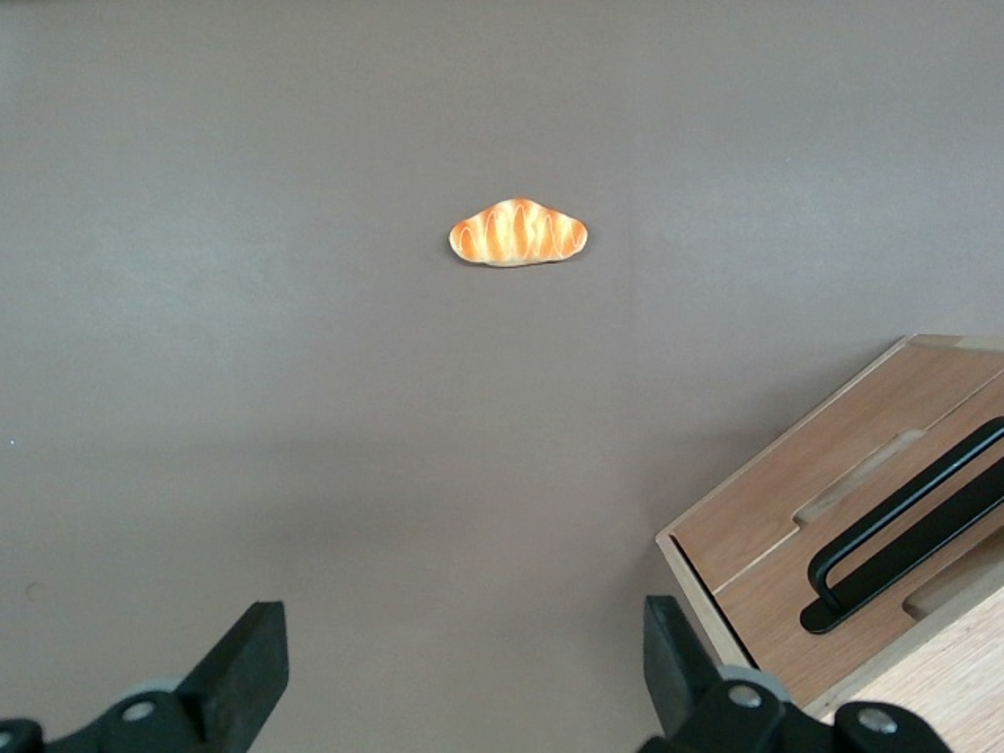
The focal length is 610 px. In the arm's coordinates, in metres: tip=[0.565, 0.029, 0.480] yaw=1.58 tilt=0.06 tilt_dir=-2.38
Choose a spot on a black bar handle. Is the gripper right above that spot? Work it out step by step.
Black bar handle: pixel (924, 537)
Going straight down, the gripper lands at: (510, 379)
Offset right in the image: about 0.266 m
Offset up in the image: about -0.071 m
Image right, in the arm's axes = (cos(yaw), sin(yaw)) = (cos(1.58), sin(1.58)) = (-0.009, 1.000)
Image up, in the arm's axes = (-sin(yaw), cos(yaw)) = (-1.000, -0.009)
Move = offset right * image right + offset up * image up = 0.266 * (-0.009, 1.000) + (-0.071) * (-1.000, -0.009) = (0.069, 0.267) m
Target = tip + move = (0.565, 0.029) + (0.069, 0.267) = (0.634, 0.296) m
Length of the move = sqrt(0.069^2 + 0.267^2) = 0.276 m
Lined up (within 0.02 m)? 0.276 >= 0.02, so no
